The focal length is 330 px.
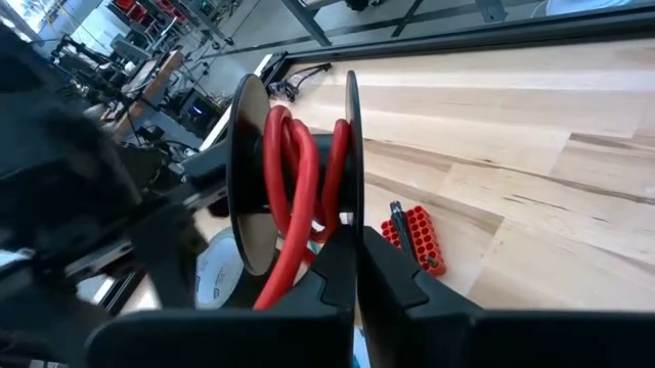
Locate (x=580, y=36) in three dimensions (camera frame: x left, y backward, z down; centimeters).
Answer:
(-23.6, -30.3, -13.4)

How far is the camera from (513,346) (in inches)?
1.36

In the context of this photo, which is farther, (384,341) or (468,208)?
(468,208)

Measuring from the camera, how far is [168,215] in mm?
169

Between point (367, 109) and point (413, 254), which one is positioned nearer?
point (413, 254)

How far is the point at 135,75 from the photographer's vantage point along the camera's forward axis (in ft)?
7.23

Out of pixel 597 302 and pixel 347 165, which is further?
pixel 597 302

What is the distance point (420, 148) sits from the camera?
366mm

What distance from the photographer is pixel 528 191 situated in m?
0.27

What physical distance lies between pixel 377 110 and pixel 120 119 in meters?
1.86

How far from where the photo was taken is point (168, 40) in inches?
165.89

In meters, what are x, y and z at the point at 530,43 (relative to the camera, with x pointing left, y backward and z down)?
(-0.213, -0.340, -0.142)

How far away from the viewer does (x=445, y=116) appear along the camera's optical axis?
36.6 centimetres

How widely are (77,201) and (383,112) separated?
0.36 m

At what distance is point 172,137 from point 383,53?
195.1 centimetres

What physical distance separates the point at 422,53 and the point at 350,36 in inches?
82.35

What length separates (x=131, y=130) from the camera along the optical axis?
1.87 meters
